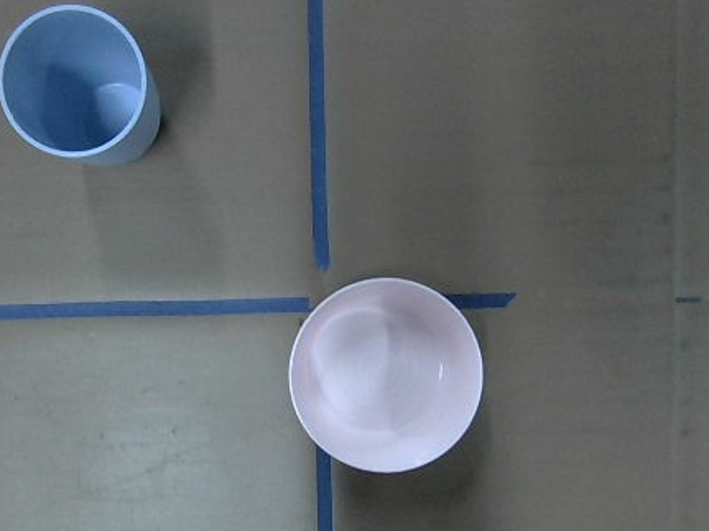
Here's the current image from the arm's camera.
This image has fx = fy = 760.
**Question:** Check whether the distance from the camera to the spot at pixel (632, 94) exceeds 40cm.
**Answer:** Yep.

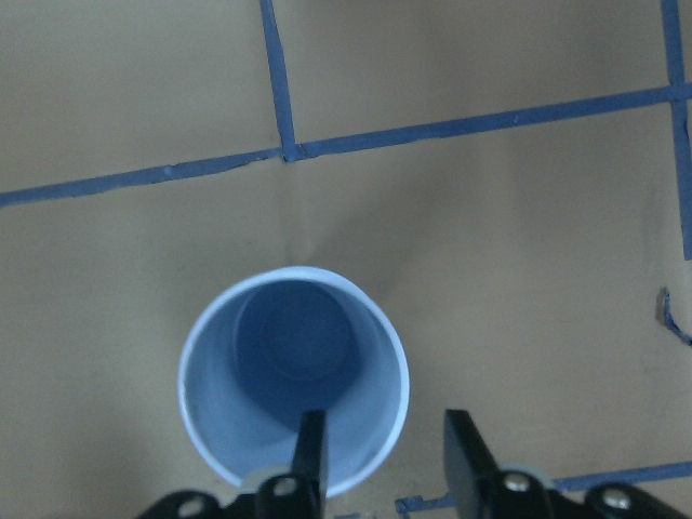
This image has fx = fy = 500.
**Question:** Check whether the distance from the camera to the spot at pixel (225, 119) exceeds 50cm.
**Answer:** Nope.

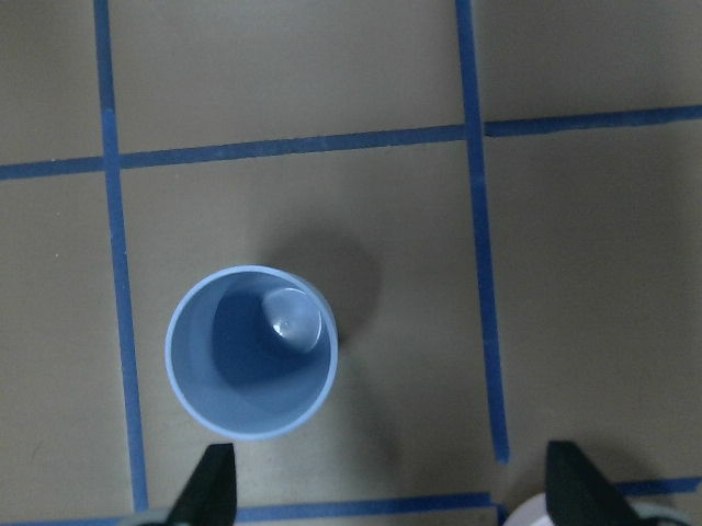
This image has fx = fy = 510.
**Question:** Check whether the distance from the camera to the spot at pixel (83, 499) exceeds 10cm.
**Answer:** Yep.

